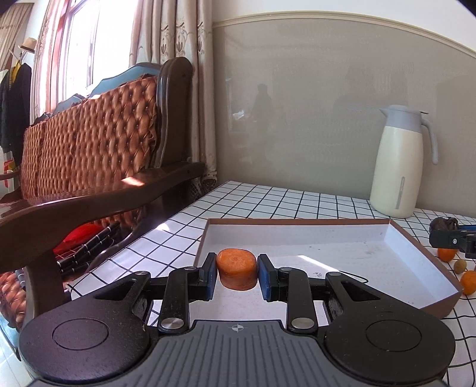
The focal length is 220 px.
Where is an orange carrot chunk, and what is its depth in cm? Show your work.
Pixel: (237, 272)
Endpoints: (236, 248), (236, 290)
Size in pixels = 290 - 248 = 42 px
True size ≈ 2.7 cm
Distance = focal length × true size / size in pixels = 220 × 2.7 / 42 = 14.1 cm
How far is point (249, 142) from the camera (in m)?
0.682
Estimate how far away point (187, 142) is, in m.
0.686
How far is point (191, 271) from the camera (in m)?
0.102
